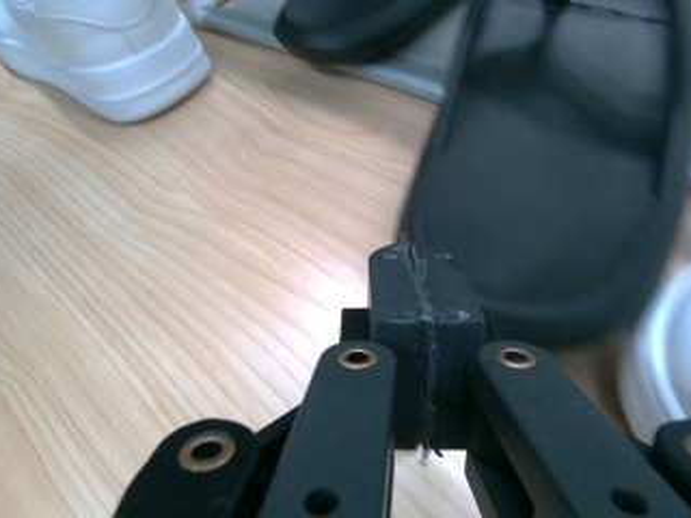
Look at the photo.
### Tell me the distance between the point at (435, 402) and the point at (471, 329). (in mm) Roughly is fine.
14

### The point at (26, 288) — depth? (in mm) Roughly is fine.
244

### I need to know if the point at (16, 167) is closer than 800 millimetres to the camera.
Yep.

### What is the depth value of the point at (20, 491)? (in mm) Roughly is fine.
183

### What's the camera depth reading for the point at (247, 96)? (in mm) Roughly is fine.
304

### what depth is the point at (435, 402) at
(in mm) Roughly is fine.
77

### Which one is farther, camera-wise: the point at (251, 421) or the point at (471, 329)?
point at (251, 421)

